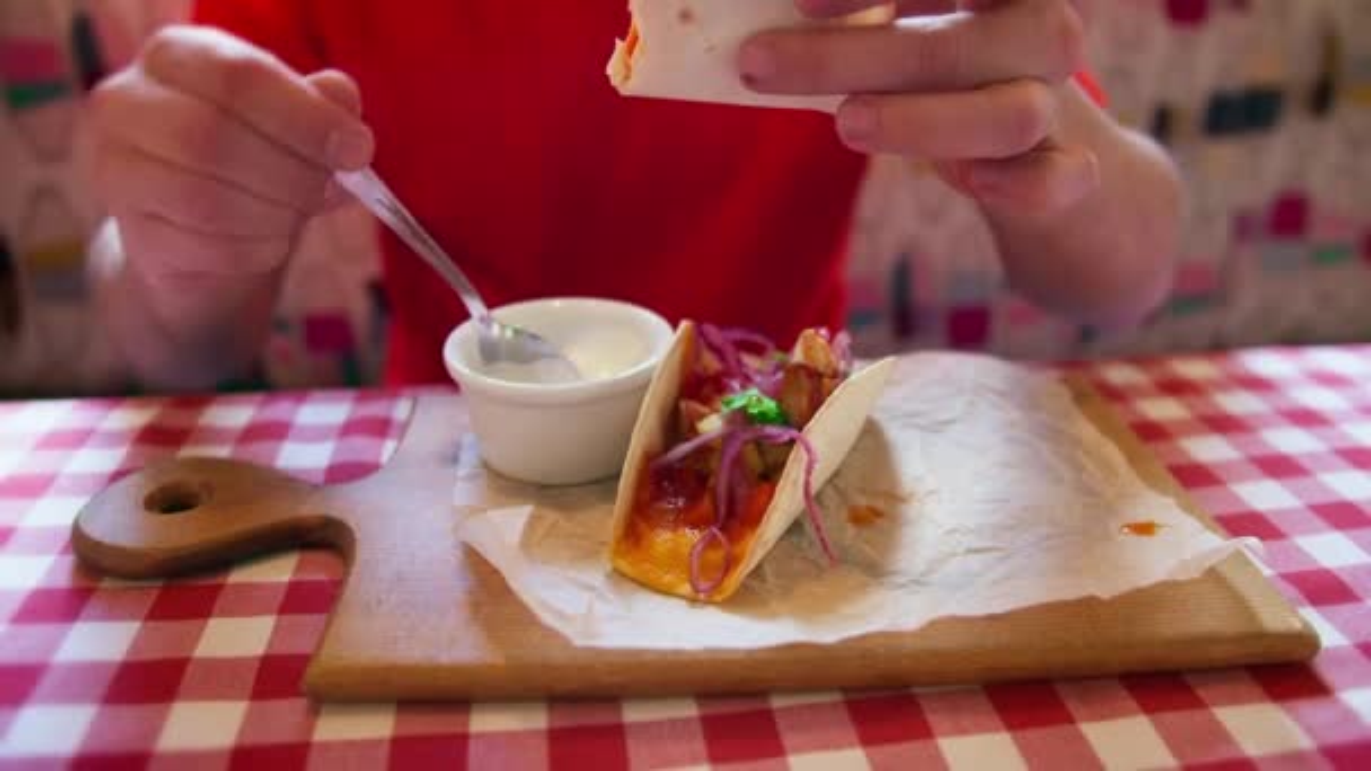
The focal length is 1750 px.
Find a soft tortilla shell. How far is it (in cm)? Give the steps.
Location: (792, 476)
Opposite edges: (614, 510), (889, 377)
Apparent span = sqrt((889 - 614)^2 + (510 - 377)^2) = 305 px
Real span ≈ 10.7 cm
Depth = focal length * real span / apparent span = 1750 * 10.7 / 305 = 61.4 cm
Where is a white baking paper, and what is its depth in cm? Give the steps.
Location: (896, 571)
Opposite edges: (476, 551), (1254, 544)
Apparent span = sqrt((1254 - 476)^2 + (551 - 544)^2) = 778 px
Real span ≈ 26.8 cm
Depth = focal length * real span / apparent span = 1750 * 26.8 / 778 = 60.3 cm
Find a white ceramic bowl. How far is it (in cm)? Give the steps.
Location: (562, 409)
Opposite edges: (481, 447), (666, 321)
Apparent span = sqrt((666 - 481)^2 + (447 - 321)^2) = 224 px
Real span ≈ 8.0 cm
Depth = focal length * real span / apparent span = 1750 * 8.0 / 224 = 62.5 cm
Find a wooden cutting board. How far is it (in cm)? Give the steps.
Location: (515, 654)
Opposite edges: (73, 537), (1308, 654)
Apparent span = sqrt((1308 - 73)^2 + (654 - 537)^2) = 1241 px
Real span ≈ 39.9 cm
Depth = focal length * real span / apparent span = 1750 * 39.9 / 1241 = 56.3 cm
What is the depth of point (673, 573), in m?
0.578
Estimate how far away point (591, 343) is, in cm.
67.8
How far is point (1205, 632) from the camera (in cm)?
55.7
